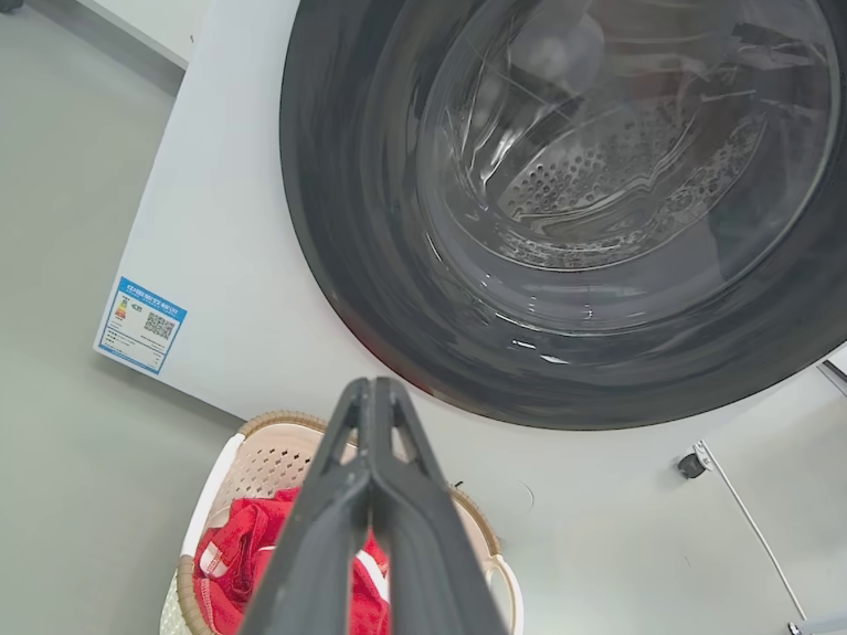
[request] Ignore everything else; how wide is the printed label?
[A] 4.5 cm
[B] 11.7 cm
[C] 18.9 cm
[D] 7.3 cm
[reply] [D]
